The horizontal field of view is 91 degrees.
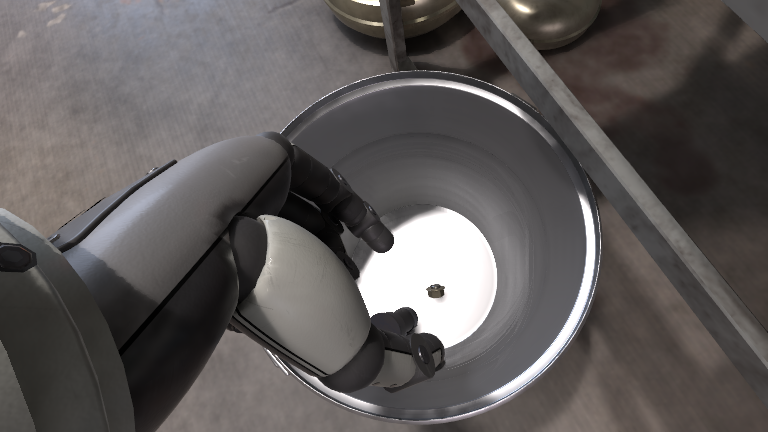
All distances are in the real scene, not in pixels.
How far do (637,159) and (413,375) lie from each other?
0.572 metres

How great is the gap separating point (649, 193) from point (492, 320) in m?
0.276

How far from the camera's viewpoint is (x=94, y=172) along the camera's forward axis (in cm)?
66.7

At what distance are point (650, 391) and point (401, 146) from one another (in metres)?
0.417

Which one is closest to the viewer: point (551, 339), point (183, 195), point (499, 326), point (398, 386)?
point (183, 195)

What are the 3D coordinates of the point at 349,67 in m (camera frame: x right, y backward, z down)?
(-0.060, -0.660, -0.257)

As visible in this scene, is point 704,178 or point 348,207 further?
point 704,178

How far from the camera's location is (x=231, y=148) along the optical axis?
0.093m

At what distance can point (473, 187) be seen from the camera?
0.461 metres

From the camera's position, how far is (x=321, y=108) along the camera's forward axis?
347 millimetres

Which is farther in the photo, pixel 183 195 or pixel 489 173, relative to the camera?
pixel 489 173

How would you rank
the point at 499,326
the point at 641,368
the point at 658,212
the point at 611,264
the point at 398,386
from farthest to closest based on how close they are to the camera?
the point at 611,264
the point at 641,368
the point at 499,326
the point at 658,212
the point at 398,386

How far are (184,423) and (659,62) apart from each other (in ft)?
2.844

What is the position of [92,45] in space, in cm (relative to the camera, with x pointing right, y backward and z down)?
(-58.1, -76.1, -34.0)

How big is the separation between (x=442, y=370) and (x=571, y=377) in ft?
0.695

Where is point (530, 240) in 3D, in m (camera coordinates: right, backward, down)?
(0.150, -0.391, 0.025)

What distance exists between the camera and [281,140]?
0.116m

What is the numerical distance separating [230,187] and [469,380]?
28.0cm

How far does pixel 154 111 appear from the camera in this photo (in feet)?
2.261

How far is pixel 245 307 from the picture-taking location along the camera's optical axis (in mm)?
74

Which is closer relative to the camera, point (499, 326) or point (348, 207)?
point (348, 207)

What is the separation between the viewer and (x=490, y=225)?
49.5 centimetres

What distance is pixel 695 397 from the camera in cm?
44.9
